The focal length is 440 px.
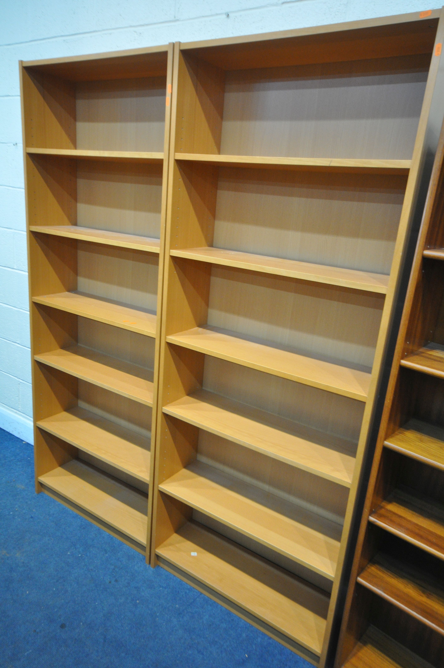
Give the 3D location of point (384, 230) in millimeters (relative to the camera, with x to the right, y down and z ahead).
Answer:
(574, -365, 1544)

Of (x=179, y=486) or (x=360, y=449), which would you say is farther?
(x=179, y=486)

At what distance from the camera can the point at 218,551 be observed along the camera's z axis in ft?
7.06

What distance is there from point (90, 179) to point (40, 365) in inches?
40.7

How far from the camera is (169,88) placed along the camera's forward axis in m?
1.57

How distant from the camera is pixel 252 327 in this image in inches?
75.2

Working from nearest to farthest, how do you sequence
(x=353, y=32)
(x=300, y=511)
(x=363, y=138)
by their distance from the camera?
(x=353, y=32) → (x=363, y=138) → (x=300, y=511)

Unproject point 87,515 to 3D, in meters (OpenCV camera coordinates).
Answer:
(-0.74, 0.99, 2.40)

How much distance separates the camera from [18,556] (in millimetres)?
2125

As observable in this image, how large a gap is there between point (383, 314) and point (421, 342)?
197 millimetres

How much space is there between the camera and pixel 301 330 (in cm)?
179

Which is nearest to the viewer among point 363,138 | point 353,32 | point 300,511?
point 353,32

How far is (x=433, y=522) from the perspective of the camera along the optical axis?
1.43m

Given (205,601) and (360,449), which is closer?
(360,449)

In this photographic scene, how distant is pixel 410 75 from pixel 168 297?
1.13m

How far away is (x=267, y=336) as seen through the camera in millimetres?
1879

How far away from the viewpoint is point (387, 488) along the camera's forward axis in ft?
5.01

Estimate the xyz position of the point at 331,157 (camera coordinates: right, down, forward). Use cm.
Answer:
(40, -65, 160)

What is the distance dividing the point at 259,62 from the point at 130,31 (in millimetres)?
805

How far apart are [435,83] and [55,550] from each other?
8.01 ft

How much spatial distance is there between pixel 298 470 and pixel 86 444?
3.74ft

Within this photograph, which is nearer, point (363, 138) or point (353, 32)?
point (353, 32)

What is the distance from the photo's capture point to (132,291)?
2.26 meters
